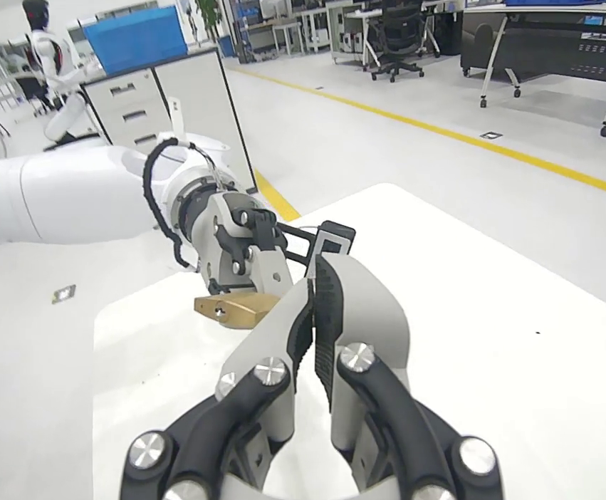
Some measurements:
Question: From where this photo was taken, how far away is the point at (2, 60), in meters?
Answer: I'd estimate 4.785 m.

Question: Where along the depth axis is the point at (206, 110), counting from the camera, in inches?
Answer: It's about 81.0 in away.

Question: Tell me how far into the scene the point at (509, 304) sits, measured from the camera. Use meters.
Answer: 0.402 m.

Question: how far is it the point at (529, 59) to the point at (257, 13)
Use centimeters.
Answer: ~457.6 cm

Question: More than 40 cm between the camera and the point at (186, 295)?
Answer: Yes.

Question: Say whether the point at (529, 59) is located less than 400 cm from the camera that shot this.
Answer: Yes.

